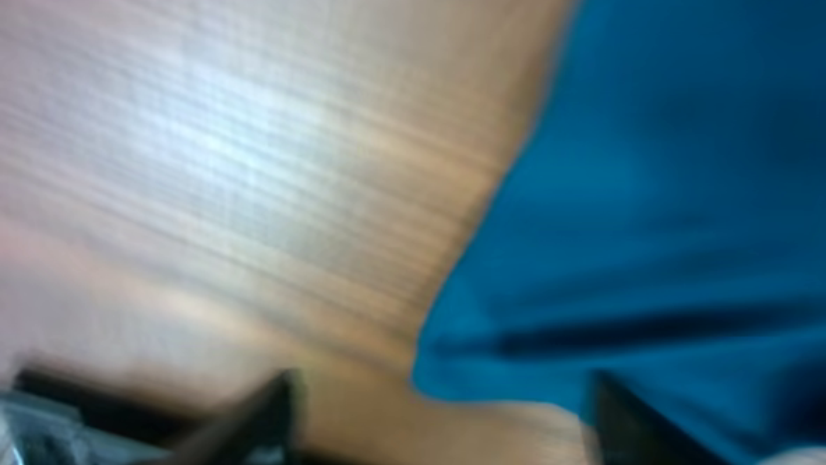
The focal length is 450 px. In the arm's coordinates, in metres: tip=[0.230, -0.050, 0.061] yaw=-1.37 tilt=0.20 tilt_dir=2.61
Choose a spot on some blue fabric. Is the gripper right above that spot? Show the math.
Blue fabric: at (677, 260)
Spot straight below the gripper: (474, 207)
Error right in the image ≈ 0.072 m
Error up in the image ≈ -0.016 m
Image right, in the arm's axes = (cos(yaw), sin(yaw)) = (cos(-1.37), sin(-1.37)) = (0.199, -0.980)
Image up, in the arm's axes = (-sin(yaw), cos(yaw)) = (0.980, 0.199)
Move = error right × image right + error up × image up = 0.072 × (0.199, -0.980) + (-0.016) × (0.980, 0.199) = (-0.001, -0.074) m
Target = tip + move = (0.230, -0.050) + (-0.001, -0.074) = (0.229, -0.124) m
Distance to move = √((-0.001)² + (-0.074)²) = 0.074 m
Lined up (within 0.02 m)? 0.074 ≥ 0.02, so no
